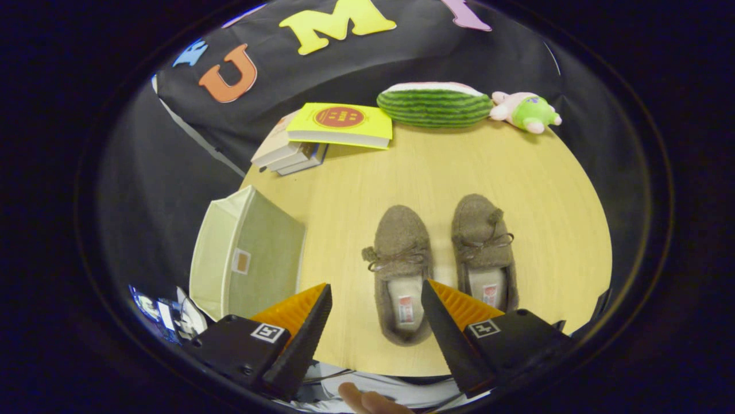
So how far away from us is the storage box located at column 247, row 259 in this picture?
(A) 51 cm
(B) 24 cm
(B)
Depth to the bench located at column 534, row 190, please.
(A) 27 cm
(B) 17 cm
(A)
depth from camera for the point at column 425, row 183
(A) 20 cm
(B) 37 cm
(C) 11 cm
(B)
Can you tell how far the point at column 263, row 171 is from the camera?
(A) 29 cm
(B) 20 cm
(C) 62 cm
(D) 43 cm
(C)
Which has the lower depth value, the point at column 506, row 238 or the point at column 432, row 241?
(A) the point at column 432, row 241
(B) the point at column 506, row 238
(B)
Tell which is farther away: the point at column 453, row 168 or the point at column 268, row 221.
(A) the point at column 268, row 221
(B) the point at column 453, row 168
(B)
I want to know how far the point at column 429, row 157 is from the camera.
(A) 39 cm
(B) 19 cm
(A)
